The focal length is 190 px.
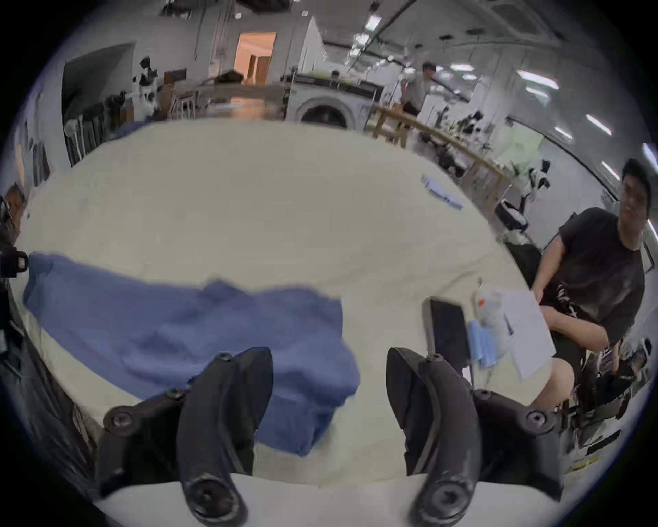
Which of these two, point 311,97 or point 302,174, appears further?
point 311,97

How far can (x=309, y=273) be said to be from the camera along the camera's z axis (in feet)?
0.818

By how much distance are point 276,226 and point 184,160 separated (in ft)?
1.213

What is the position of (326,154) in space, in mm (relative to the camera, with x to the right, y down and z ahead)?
(-8, -331, 533)

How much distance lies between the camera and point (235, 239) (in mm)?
252

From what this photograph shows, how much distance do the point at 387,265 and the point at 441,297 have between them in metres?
0.108

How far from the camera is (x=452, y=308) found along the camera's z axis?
26.5cm

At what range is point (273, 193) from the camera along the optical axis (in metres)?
0.339

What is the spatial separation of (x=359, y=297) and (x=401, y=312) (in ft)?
0.206

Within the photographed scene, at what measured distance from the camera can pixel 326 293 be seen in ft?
0.779

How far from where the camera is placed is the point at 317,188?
38.6 cm

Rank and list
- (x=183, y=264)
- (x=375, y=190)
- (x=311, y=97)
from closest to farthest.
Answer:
(x=183, y=264)
(x=375, y=190)
(x=311, y=97)

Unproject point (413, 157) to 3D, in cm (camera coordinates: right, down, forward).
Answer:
(43.1, -54.0, 84.0)

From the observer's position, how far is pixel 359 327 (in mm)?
220

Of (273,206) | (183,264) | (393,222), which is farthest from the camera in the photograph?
(393,222)

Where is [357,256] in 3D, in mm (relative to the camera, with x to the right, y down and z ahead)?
(43, -11, 288)

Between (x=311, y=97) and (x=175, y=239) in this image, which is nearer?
(x=175, y=239)

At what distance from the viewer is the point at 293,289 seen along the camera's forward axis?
222 mm

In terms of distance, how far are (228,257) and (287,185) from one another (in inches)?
8.11

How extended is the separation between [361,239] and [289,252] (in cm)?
12.3

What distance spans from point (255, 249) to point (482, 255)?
524 millimetres

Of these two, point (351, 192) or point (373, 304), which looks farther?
point (351, 192)

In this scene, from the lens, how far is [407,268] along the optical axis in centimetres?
30.0
